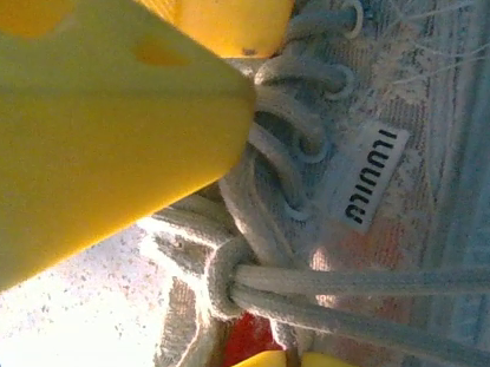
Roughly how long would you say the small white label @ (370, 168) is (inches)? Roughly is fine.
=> 1
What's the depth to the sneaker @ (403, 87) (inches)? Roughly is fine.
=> 4
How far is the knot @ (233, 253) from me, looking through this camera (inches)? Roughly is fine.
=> 3
